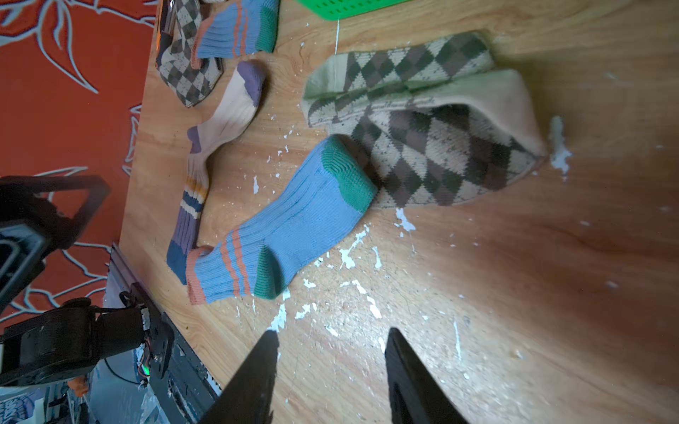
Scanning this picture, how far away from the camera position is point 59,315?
0.320 metres

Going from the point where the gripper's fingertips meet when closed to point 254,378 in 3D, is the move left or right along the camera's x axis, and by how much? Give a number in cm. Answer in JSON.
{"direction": "left", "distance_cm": 2.3}

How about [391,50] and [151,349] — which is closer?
[391,50]

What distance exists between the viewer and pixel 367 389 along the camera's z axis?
0.175 metres

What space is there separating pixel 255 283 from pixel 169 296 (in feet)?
0.768

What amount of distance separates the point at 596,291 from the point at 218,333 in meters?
0.341

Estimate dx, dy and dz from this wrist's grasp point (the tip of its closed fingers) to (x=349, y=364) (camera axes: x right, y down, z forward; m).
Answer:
(0.013, 0.064, 0.090)

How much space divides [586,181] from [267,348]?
16.3 centimetres

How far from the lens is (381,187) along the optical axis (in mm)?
176

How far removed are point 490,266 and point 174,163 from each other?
47.6 centimetres

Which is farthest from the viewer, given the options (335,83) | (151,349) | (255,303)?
(151,349)

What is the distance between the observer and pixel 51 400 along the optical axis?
0.838 m

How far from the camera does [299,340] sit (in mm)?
217

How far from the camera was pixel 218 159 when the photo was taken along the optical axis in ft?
1.087

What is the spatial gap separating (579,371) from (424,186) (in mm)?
113

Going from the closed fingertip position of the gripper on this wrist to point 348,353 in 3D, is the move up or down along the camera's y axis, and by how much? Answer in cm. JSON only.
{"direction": "down", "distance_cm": 5.6}

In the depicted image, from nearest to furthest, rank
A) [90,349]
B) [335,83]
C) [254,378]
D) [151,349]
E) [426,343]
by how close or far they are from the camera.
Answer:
[254,378], [426,343], [335,83], [90,349], [151,349]

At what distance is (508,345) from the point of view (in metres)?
0.130

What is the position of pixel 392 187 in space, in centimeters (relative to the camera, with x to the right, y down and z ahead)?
(4.3, -1.4, 17.2)

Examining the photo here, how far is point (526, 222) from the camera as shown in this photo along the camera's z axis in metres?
0.130

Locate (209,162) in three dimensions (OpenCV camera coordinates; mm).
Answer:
(-179, -61, 347)

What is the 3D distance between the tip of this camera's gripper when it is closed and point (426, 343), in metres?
0.091

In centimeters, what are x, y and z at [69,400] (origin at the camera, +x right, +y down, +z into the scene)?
(-85.7, 59.0, 77.6)

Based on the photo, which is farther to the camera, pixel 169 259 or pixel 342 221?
pixel 169 259

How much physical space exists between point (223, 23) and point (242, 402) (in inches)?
16.74

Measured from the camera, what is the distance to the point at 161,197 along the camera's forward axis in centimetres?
43.8

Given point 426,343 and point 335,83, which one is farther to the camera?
point 335,83
